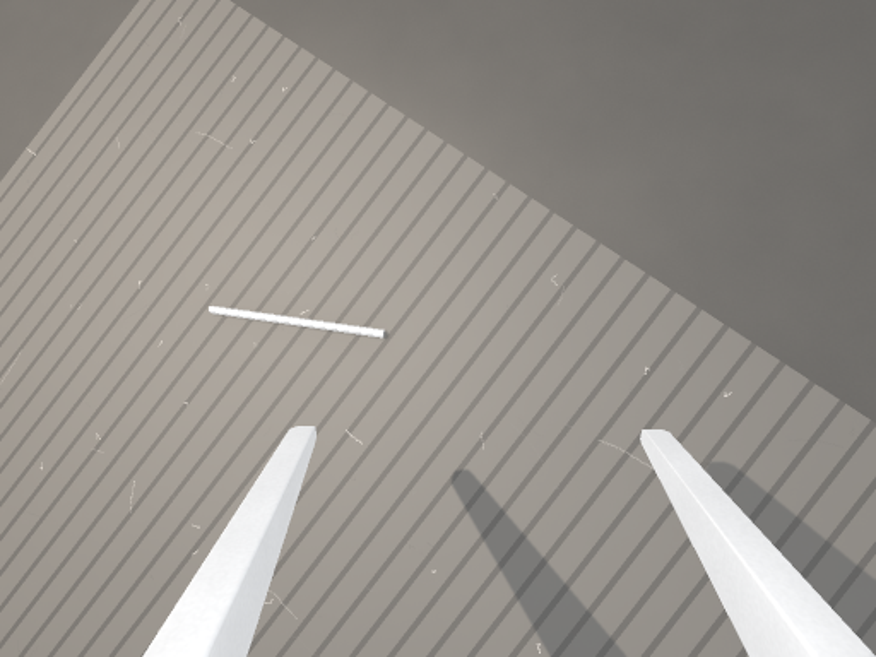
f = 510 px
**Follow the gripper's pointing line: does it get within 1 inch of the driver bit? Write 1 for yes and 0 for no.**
0

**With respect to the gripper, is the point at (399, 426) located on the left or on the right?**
Left.

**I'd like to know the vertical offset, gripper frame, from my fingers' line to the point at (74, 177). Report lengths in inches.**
Up 1.8 inches.

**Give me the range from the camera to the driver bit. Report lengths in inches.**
7.6 inches.

